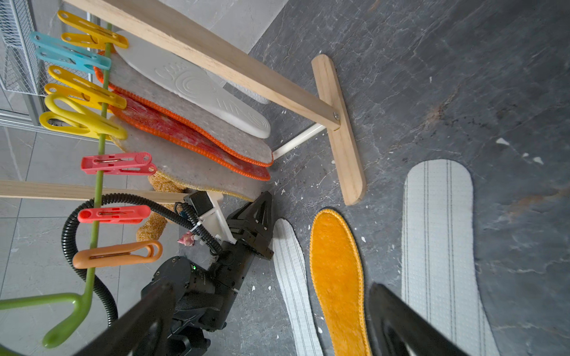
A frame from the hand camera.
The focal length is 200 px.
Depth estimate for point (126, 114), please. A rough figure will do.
20cm
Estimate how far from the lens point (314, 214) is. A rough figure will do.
31cm
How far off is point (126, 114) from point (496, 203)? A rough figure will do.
35cm
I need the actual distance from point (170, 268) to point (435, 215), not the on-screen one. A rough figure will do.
30cm
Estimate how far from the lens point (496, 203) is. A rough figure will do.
17cm
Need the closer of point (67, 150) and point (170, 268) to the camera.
point (170, 268)
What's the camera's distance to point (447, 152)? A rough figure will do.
20cm
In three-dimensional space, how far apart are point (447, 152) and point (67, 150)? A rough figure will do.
101cm
